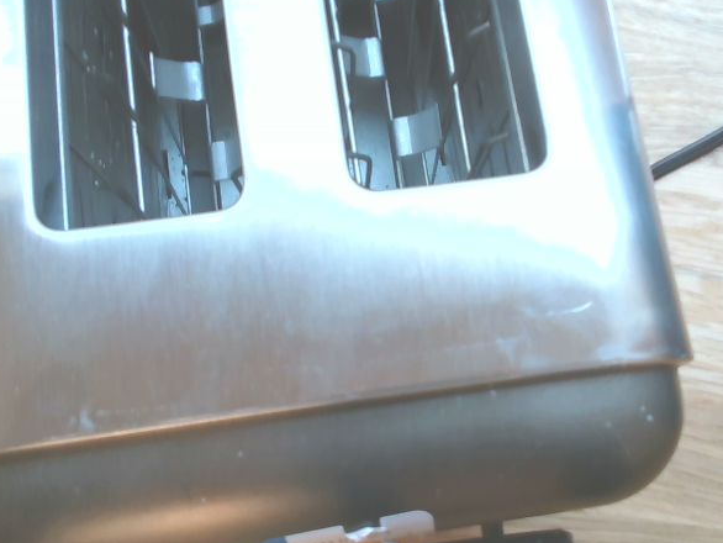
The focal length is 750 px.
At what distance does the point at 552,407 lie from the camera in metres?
0.129

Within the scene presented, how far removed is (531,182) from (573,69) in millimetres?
25

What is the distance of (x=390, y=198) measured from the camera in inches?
5.19

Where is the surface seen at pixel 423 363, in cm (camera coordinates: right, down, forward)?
(1.1, 1.6, 12.6)

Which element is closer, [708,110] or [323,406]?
[323,406]

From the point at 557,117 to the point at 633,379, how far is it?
0.160 ft

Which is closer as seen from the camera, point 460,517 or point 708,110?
point 460,517

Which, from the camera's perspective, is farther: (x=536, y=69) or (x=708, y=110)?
(x=708, y=110)

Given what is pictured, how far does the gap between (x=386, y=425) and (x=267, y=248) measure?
0.120 ft

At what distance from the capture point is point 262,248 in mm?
129

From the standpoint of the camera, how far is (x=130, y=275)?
0.421 feet

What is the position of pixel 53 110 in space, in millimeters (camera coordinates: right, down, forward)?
(-59, -31, 146)

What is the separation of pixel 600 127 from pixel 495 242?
0.031m

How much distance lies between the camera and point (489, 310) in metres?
0.128

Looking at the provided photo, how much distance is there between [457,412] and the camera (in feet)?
0.419

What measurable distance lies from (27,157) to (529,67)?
92mm

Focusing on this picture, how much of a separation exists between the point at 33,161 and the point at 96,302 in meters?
0.029

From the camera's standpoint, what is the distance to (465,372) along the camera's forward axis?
0.126 m

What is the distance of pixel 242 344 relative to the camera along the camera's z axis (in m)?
0.126

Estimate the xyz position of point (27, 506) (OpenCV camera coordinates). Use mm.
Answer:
(-56, 40, 127)

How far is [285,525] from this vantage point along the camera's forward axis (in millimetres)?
131
